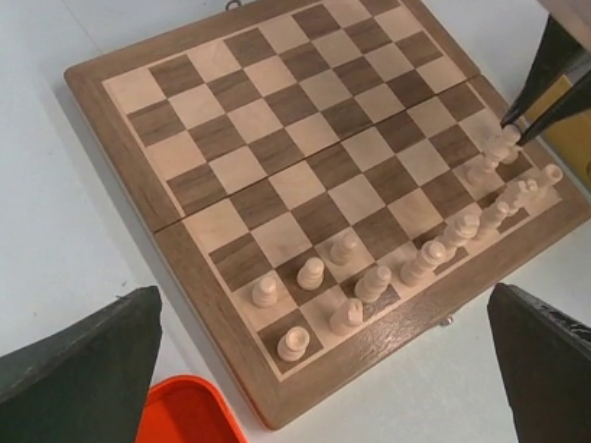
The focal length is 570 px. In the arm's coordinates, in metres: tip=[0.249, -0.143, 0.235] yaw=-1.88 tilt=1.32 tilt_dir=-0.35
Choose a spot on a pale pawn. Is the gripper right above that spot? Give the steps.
Pale pawn: at (309, 276)
Spot straight below the gripper: (276, 402)
Offset right in the image: about 0.017 m
Offset up in the image: about 0.072 m
Image right, in the arm's axes = (cos(yaw), sin(yaw)) = (cos(-1.88), sin(-1.88)) = (-0.304, -0.953)
Image up, in the arm's axes = (-sin(yaw), cos(yaw)) = (0.953, -0.304)
Move = offset right * image right + offset up * image up = 0.017 * (-0.304, -0.953) + 0.072 * (0.953, -0.304) = (0.063, -0.038) m
New position = tip + move = (0.249, -0.143) + (0.063, -0.038) = (0.312, -0.181) m
Distance to move = sqrt(0.063^2 + (-0.038)^2) = 0.074 m
Lined up (within 0.02 m)? 0.074 >= 0.02, so no
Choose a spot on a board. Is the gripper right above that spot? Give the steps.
Board: at (314, 114)
Spot straight below the gripper: (276, 402)
Offset right in the image: about 0.020 m
Offset up in the image: about 0.203 m
Image right, in the arm's axes = (cos(yaw), sin(yaw)) = (cos(-1.88), sin(-1.88)) = (-0.304, -0.953)
Image up, in the arm's axes = (-sin(yaw), cos(yaw)) = (0.953, -0.304)
Move = offset right * image right + offset up * image up = 0.020 * (-0.304, -0.953) + 0.203 * (0.953, -0.304) = (0.187, -0.081) m
New position = tip + move = (0.249, -0.143) + (0.187, -0.081) = (0.436, -0.224) m
Distance to move = sqrt(0.187^2 + (-0.081)^2) = 0.204 m
Lined up (within 0.02 m)? 0.204 >= 0.02, so no
